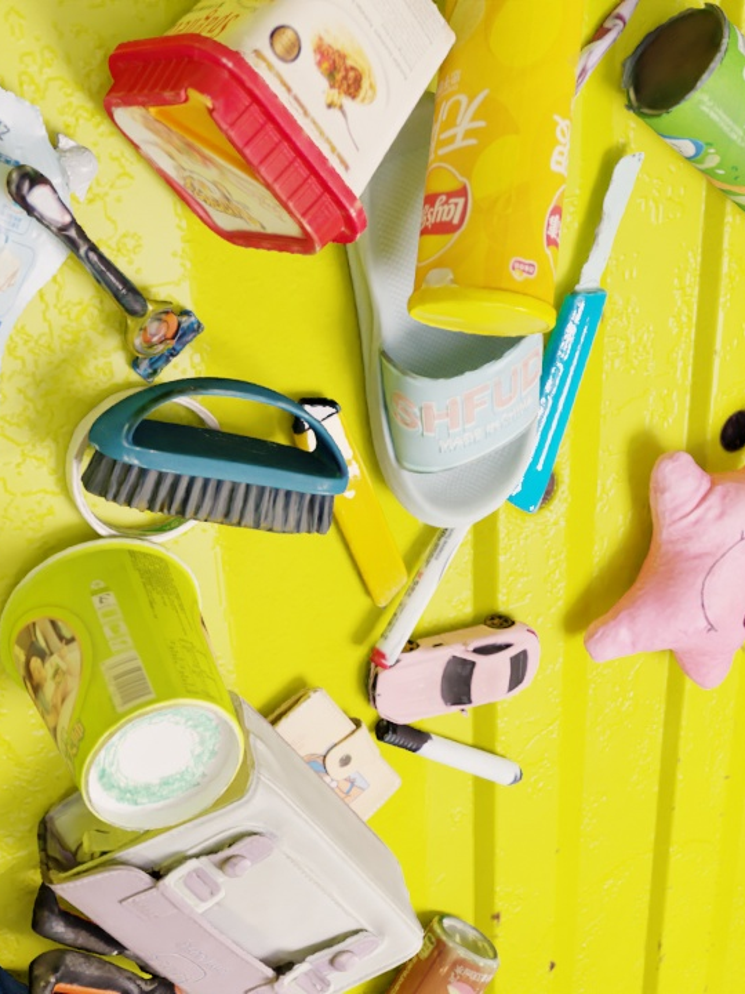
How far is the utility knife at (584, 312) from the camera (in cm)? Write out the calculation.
Edges: (627, 153), (521, 509)
Actual size across the line of sight: about 22.3 cm
Size in pixels = sqrt((627 - 521)^2 + (509 - 153)^2) = 371 px
Focal length: about 1270 px
Depth = focal length * actual size / size in pixels = 1270 * 22.3 / 371 = 76.3 cm
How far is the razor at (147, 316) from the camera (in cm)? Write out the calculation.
Edges: (6, 183), (179, 355)
Actual size across the line of sight: about 11.4 cm
Size in pixels = sqrt((179 - 6)^2 + (355 - 183)^2) = 244 px
Depth = focal length * actual size / size in pixels = 1270 * 11.4 / 244 = 59.3 cm
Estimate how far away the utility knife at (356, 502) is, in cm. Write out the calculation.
Edges: (305, 397), (391, 601)
Actual size across the line of sight: about 12.9 cm
Size in pixels = sqrt((391 - 305)^2 + (601 - 397)^2) = 221 px
Depth = focal length * actual size / size in pixels = 1270 * 12.9 / 221 = 74.1 cm
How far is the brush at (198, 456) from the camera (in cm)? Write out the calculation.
Edges: (86, 436), (348, 475)
Actual size across the line of sight: about 13.4 cm
Size in pixels = sqrt((348 - 86)^2 + (475 - 436)^2) = 265 px
Depth = focal length * actual size / size in pixels = 1270 * 13.4 / 265 = 64.2 cm
